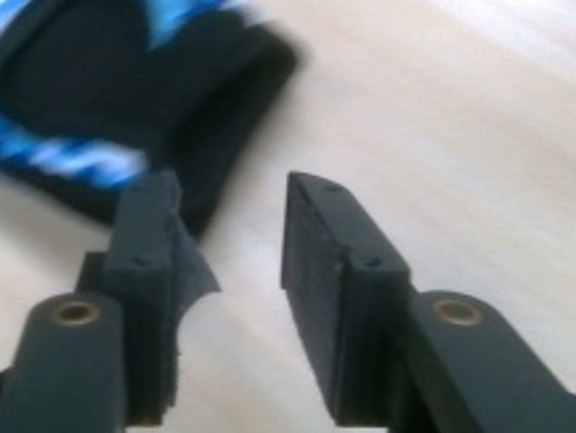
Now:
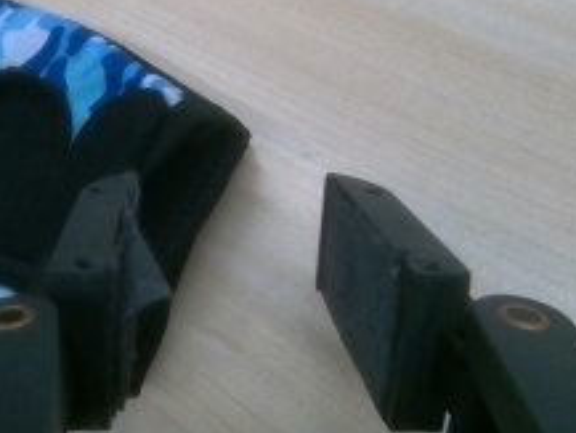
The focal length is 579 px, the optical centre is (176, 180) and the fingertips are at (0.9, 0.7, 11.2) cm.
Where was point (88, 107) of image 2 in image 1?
[164, 24]
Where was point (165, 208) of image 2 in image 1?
[219, 119]
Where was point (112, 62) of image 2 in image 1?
out of view
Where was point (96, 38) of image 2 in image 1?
out of view
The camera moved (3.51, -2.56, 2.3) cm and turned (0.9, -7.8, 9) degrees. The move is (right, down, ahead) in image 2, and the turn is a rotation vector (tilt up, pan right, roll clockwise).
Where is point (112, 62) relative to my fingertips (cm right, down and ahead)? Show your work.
Match in image 1: out of view, so can't triangulate
Estimated depth ≈ 13.4 cm
Right of the camera = (x - centre x) · depth / focal length = (112 - 176) · 13.4 / 579 = -1.5 cm
Down from the camera = (y - centre y) · depth / focal length = (62 - 180) · 13.4 / 579 = -2.7 cm
Offset = (right, down, depth) - fingertips = (-1.5, -2.7, 13.4) - (0.9, 0.7, 11.2) = (-2.4, -3.4, 2.2) cm
Would closing now pinch that exact spot? no
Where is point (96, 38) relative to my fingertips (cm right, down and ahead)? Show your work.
Match in image 1: out of view, so can't triangulate
Estimated depth ≈ 14.3 cm
Right of the camera = (x - centre x) · depth / focal length = (96 - 176) · 14.3 / 579 = -2.0 cm
Down from the camera = (y - centre y) · depth / focal length = (38 - 180) · 14.3 / 579 = -3.5 cm
Offset = (right, down, depth) - fingertips = (-2.0, -3.5, 14.3) - (0.9, 0.7, 11.2) = (-2.9, -4.2, 3.1) cm
Would closing now pinch that exact spot? no
